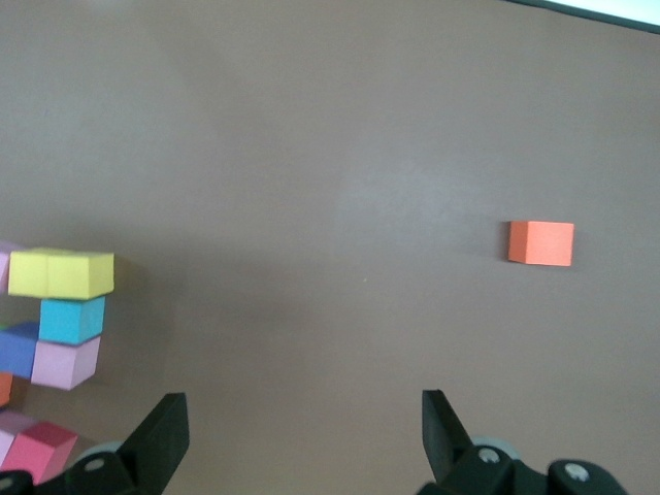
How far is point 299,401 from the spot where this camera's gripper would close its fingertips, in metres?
0.498

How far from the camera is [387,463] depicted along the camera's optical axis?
62.8cm

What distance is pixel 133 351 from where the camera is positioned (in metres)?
0.633

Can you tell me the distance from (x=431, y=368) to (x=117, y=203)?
552mm

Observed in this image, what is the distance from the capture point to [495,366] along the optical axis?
2.010 ft

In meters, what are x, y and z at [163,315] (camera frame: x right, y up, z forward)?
(-0.267, -0.104, 0.627)

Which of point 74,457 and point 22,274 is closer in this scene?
point 22,274

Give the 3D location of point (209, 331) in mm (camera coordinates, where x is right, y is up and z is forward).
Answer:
(-193, -129, 626)

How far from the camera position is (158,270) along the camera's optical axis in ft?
2.045

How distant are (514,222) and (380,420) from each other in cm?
36.6

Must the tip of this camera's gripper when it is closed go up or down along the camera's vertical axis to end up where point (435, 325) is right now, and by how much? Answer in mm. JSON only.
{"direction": "down", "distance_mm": 57}

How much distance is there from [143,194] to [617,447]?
832 mm

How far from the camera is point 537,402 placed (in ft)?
2.013

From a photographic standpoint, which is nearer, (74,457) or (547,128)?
(547,128)

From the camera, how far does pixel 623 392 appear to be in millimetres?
607

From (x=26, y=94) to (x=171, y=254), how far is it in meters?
0.334

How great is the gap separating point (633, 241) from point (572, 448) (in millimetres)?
331

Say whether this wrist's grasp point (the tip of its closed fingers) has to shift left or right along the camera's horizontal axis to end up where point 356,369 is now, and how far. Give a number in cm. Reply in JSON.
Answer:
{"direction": "right", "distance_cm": 4.8}

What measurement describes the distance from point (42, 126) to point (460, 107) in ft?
2.105

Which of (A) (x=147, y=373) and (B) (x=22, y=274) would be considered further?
(A) (x=147, y=373)

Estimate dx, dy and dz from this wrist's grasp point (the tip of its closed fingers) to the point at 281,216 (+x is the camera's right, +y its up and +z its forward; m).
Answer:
(-0.068, 0.110, 0.447)

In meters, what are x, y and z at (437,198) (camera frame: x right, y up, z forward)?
(0.158, 0.077, 0.601)

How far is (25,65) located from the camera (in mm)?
610

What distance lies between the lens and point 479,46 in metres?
0.583

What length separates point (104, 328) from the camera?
2.074 ft
